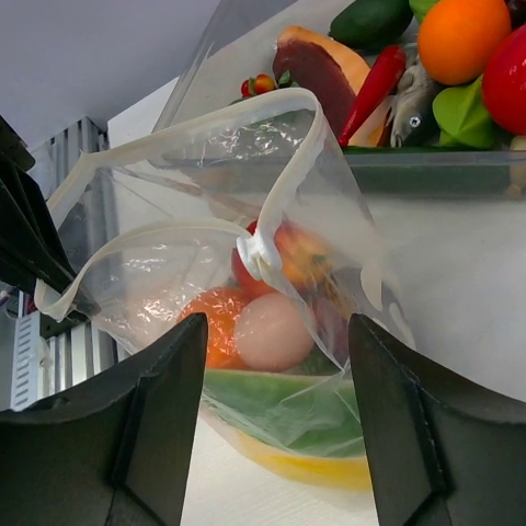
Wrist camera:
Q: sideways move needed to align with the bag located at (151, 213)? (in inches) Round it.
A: 3 in to the left to line up with the bag located at (151, 213).
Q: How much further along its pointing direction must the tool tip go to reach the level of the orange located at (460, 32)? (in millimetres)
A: 289 mm along the approach axis.
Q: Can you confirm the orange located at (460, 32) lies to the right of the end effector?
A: Yes.
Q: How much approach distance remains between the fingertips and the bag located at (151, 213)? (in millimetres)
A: 104 mm ahead.
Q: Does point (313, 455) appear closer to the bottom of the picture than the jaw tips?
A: Yes.
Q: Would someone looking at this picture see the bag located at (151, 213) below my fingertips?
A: No.
